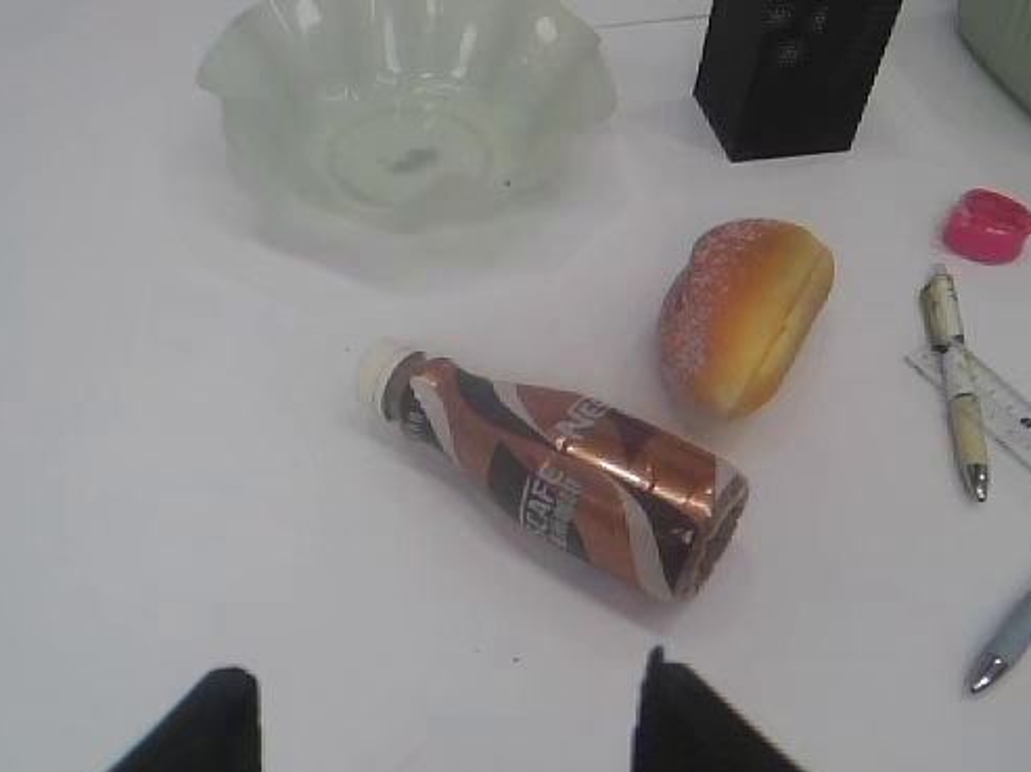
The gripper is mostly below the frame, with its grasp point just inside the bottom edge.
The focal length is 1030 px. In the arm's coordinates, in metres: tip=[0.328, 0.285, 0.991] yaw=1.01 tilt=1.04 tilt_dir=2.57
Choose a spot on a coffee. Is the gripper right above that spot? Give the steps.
Coffee: at (574, 469)
Going straight down, the gripper lands: below the picture
Offset right in the picture ≈ 0.056 m
Offset up in the picture ≈ 0.186 m
Picture right, in the arm's axes = (cos(yaw), sin(yaw)) = (cos(1.01), sin(1.01)) = (0.532, 0.847)
Picture up, in the arm's axes = (-sin(yaw), cos(yaw)) = (-0.847, 0.532)
Move = offset right * picture right + offset up * picture up = 0.056 * (0.532, 0.847) + 0.186 * (-0.847, 0.532) = (-0.128, 0.146) m
Target = tip + move = (0.328, 0.285) + (-0.128, 0.146) = (0.200, 0.431) m
Distance to move = sqrt((-0.128)^2 + 0.146^2) = 0.194 m
Lined up (within 0.02 m)? 0.194 >= 0.02, so no
